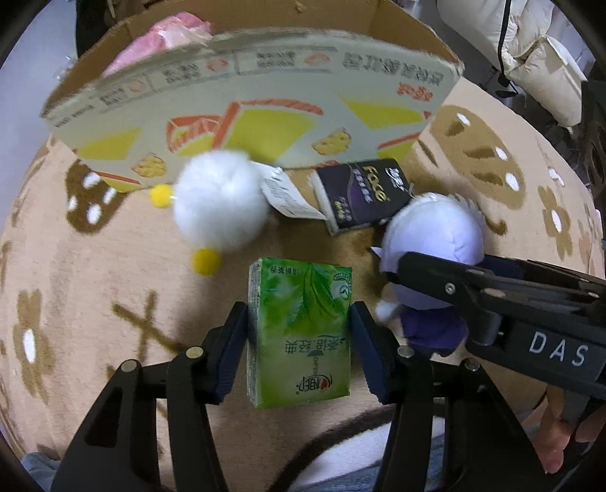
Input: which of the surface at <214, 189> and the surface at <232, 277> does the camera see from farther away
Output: I'd go with the surface at <232, 277>.
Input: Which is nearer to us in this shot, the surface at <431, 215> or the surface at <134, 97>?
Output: That would be the surface at <134, 97>.
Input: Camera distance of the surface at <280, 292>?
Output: Estimated at 0.102 metres.
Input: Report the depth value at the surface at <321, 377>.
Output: The surface at <321, 377> sits about 0.099 metres away.
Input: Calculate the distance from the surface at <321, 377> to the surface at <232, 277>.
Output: approx 0.079 metres
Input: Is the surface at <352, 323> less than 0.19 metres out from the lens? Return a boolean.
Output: True
